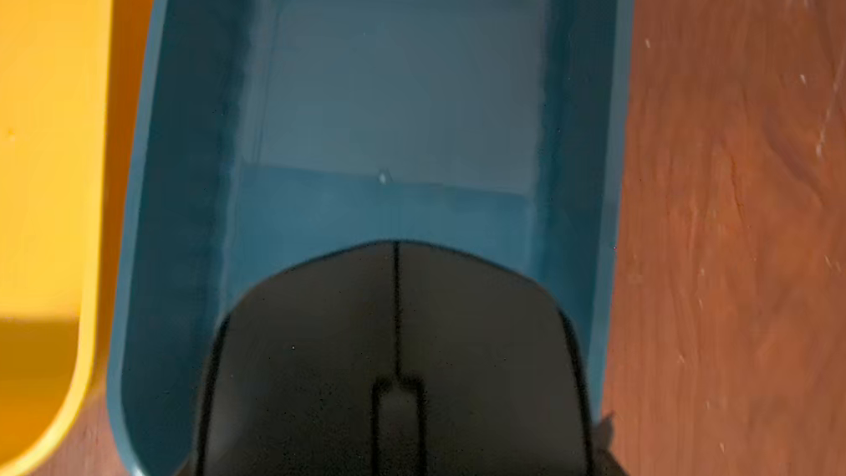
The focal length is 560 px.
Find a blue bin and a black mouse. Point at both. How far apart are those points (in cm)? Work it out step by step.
Blue bin: pixel (388, 85), depth ≈ 25.2 cm
Black mouse: pixel (321, 441), depth ≈ 6.9 cm
Offset in the image plane ≈ 6.6 cm
Depth offset = 25.2 - 6.9 = 18.3 cm
Distance = √(offset in the image plane² + depth offset²) = √(6.6² + 18.3²) = 19.5 cm
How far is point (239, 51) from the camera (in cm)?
25.0
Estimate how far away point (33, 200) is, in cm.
25.6
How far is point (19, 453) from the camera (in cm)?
19.5
